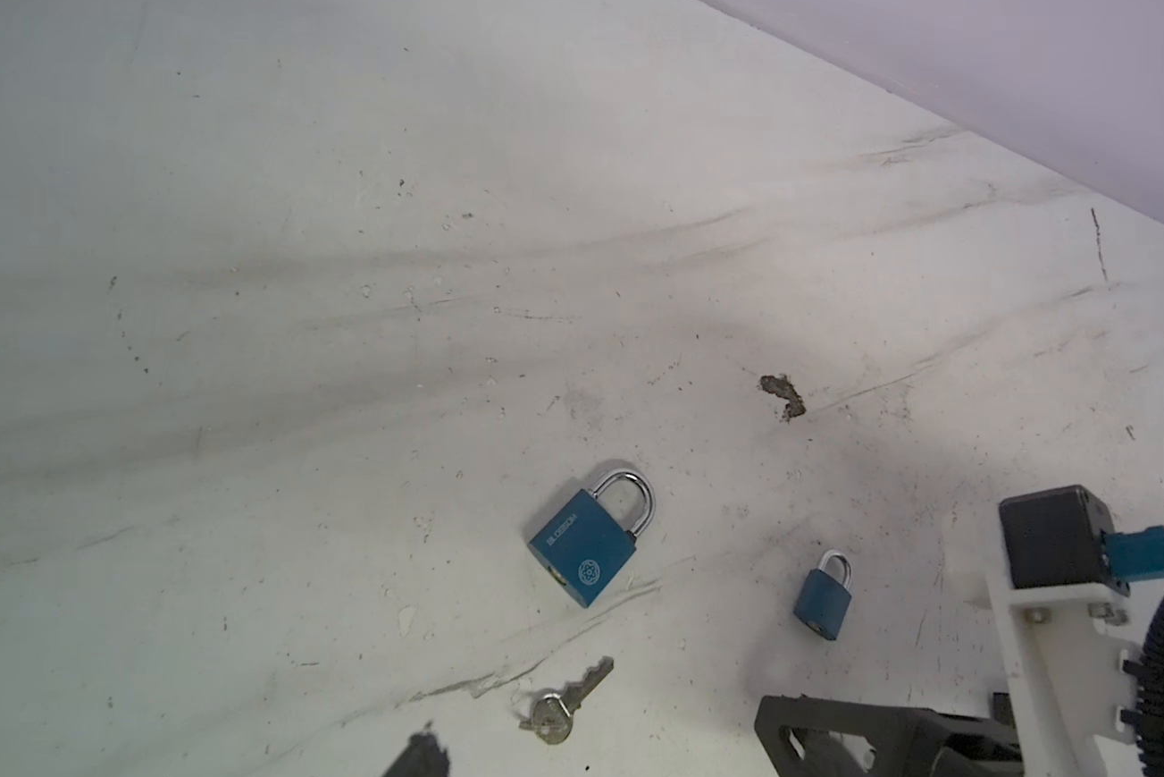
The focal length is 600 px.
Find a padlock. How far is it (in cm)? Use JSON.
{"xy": [586, 547], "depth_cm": 27.0}
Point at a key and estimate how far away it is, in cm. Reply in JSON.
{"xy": [550, 712], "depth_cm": 25.7}
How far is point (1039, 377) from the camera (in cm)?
43.4
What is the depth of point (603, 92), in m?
0.376
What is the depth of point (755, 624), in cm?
30.2
